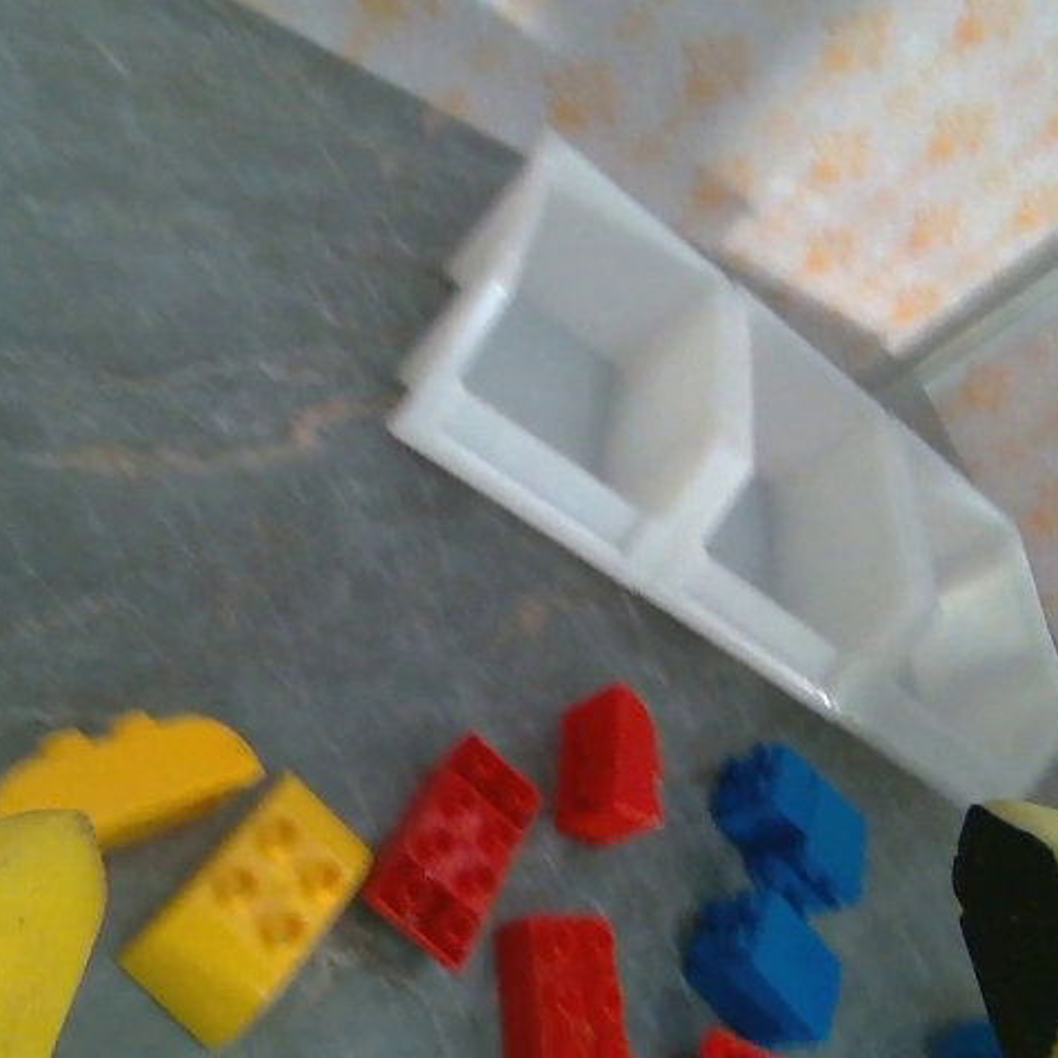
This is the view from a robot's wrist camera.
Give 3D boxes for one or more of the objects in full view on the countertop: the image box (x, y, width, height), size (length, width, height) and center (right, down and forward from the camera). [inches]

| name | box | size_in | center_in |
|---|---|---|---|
| yellow toy block | [120, 776, 251, 271] | [2.2, 1.3, 0.9] | [-2.7, 3.7, 8.6] |
| red toy block | [362, 733, 178, 238] | [2.4, 1.4, 0.9] | [-1.0, 3.7, 10.3] |
| red toy block | [556, 685, 109, 162] | [1.8, 0.9, 1.3] | [1.0, 3.4, 12.2] |

